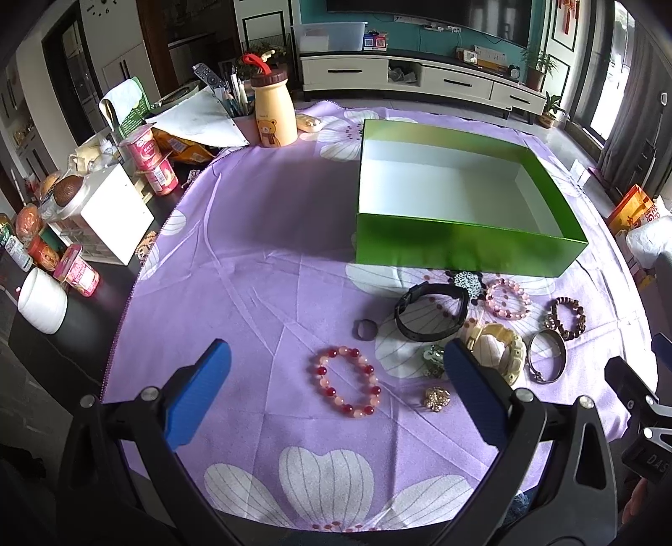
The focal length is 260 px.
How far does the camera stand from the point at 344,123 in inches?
18.91

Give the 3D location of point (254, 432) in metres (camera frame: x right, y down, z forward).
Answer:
(-0.070, 0.144, 0.181)

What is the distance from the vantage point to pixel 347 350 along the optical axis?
0.727ft

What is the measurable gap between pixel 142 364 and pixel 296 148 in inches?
16.14

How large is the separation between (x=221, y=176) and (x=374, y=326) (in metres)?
0.347

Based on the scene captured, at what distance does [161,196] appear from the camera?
0.384 meters

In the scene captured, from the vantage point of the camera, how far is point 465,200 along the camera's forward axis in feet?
1.084

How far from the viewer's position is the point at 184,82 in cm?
209.1

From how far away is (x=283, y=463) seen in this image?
16.5 centimetres

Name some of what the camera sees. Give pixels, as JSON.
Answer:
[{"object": "red bracelet", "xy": [347, 387]}]

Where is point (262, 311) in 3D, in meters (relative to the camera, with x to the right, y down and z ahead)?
(-0.073, 0.045, 0.248)

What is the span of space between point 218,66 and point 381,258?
4.008 metres

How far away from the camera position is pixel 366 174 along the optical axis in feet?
1.196

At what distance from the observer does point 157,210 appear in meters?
0.363

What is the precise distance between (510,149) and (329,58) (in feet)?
5.416

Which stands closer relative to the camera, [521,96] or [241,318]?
[241,318]

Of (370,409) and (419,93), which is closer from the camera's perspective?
(370,409)

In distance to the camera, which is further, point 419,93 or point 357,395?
point 419,93
